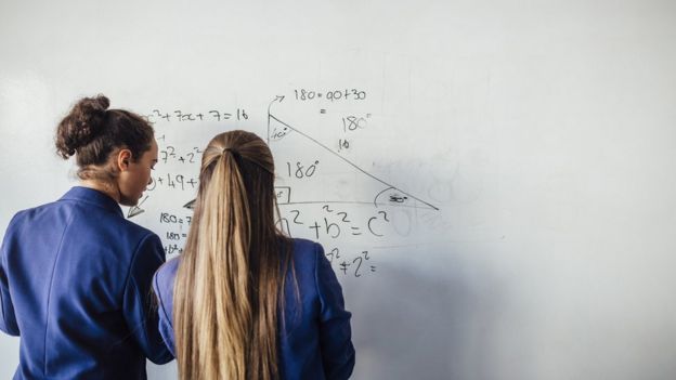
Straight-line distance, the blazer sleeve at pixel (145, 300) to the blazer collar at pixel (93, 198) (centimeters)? 27.6 centimeters
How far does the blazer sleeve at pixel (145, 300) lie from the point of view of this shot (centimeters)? 104.6 centimeters
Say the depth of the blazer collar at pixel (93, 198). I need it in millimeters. 1051 millimeters
